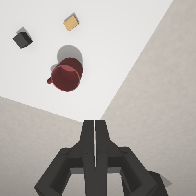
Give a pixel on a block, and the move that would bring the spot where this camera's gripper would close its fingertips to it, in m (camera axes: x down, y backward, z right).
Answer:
(71, 23), offset (-0.254, -0.225, -0.077)

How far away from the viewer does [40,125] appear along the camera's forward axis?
4.999 feet

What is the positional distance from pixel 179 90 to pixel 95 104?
1.142m

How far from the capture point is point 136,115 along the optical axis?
1433mm

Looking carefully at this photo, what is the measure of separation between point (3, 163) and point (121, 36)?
2.877 m

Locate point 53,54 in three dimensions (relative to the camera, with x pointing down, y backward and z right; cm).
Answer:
(-15.4, -40.2, -15.8)

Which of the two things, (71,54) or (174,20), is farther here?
(174,20)

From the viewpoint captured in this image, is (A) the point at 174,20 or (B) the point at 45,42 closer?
(B) the point at 45,42

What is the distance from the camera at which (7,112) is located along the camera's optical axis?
1408mm

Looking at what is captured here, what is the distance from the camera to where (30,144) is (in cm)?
174.8

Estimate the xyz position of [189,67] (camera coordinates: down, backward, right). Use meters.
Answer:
(-0.286, -1.118, 0.871)

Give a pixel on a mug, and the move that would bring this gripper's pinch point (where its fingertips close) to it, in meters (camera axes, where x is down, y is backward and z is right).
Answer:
(67, 75), offset (-0.120, -0.325, -0.117)

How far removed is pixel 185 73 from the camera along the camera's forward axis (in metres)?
1.146

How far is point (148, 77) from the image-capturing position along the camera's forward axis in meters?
1.166

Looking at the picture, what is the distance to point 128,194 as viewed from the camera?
1.961 m

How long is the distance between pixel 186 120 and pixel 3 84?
1848 millimetres

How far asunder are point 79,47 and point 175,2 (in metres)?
0.939

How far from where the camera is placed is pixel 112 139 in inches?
66.30

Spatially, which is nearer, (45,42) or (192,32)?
(45,42)
